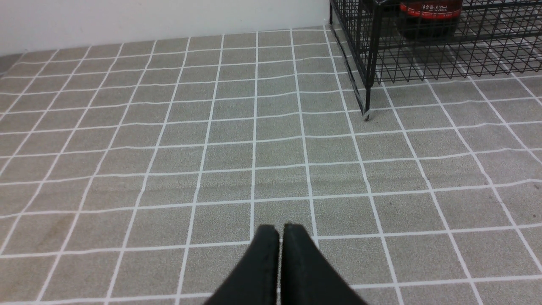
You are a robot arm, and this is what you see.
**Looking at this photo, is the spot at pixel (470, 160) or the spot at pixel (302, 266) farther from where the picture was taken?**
spot at pixel (470, 160)

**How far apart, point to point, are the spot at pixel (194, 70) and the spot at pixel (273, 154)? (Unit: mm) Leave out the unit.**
208

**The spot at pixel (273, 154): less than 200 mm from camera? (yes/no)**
no

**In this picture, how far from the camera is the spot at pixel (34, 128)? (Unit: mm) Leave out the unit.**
439

